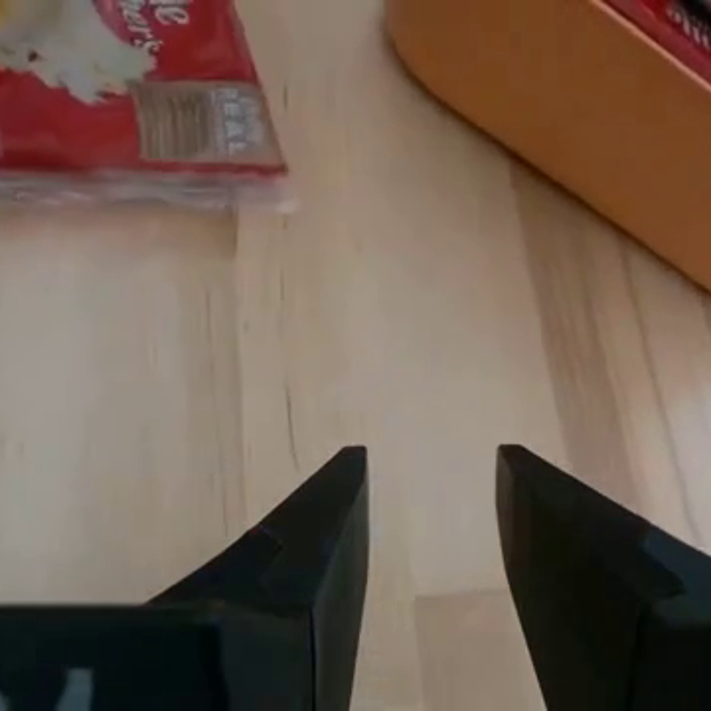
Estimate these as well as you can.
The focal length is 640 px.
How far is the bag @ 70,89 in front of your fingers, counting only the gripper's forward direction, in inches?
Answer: Roughly 4.3 in
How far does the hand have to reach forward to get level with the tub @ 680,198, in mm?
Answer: Roughly 139 mm
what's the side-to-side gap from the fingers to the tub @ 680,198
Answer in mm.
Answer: Right: 96 mm
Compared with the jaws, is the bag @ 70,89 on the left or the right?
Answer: Left
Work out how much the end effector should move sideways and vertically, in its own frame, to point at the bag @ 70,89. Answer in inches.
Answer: Left: 4.1 in, up: 2.5 in
